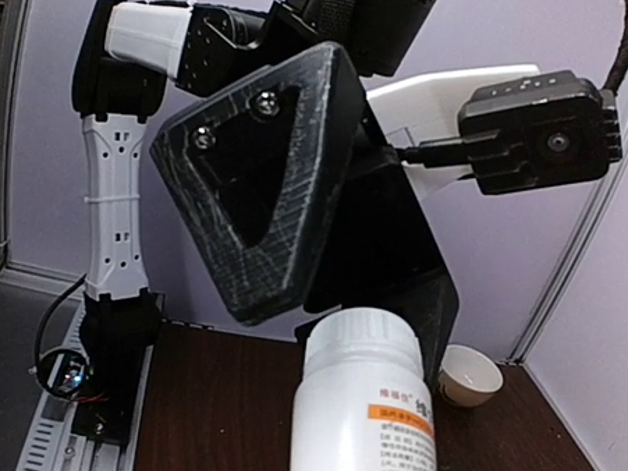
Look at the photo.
| farther from camera (pixel 6,438 vs pixel 460,18) | pixel 460,18 |
| pixel 89,28 depth (cm) | 40 |
| farther one between pixel 117,399 and pixel 81,237 | pixel 81,237 |
| sensor-to-pixel 315,7 distance (cm) | 20 |
| pixel 176,250 distance from viewpoint (cm) | 72 |
